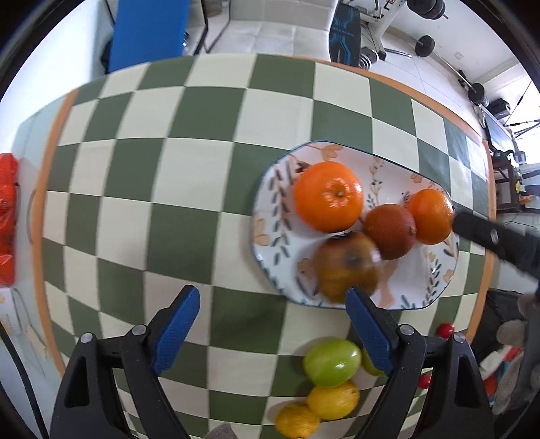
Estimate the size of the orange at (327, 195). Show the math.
Physical size ≈ 5.9 cm
Edge pixels: (323, 161), (333, 232)
Size in pixels = sqrt((333 - 323)^2 + (232 - 161)^2) = 72 px
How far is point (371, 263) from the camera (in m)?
0.150
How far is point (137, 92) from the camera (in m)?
0.190
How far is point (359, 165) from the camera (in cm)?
19.4
